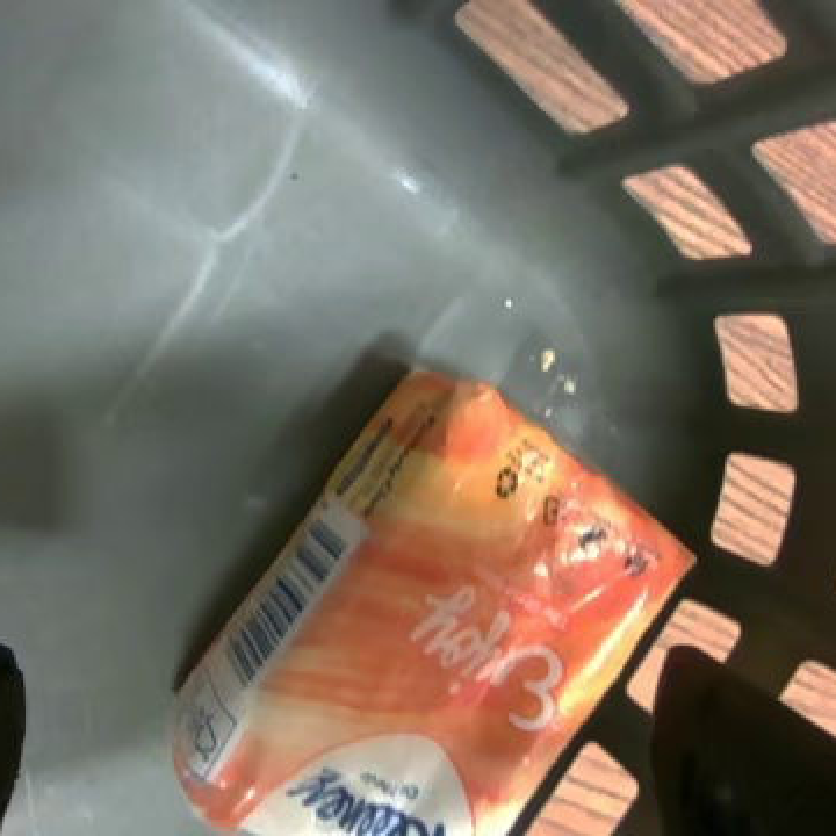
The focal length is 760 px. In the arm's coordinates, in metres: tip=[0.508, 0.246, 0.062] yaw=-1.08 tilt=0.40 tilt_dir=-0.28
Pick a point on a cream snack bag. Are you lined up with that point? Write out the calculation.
Cream snack bag: at (407, 669)
Where the gripper would land: (246, 557)
Error right in the picture ≈ 0.021 m
Error up in the picture ≈ -0.011 m
Picture right, in the arm's axes = (cos(yaw), sin(yaw)) = (cos(-1.08), sin(-1.08)) = (0.471, -0.882)
Picture up, in the arm's axes = (-sin(yaw), cos(yaw)) = (0.882, 0.471)
Move = error right × picture right + error up × picture up = 0.021 × (0.471, -0.882) + (-0.011) × (0.882, 0.471) = (0.000, -0.024) m
Goal = tip + move = (0.508, 0.246) + (0.000, -0.024) = (0.508, 0.222) m
Distance to move = √(0.000² + (-0.024)²) = 0.024 m
Lined up (within 0.02 m)? 0.024 ≥ 0.02, so no
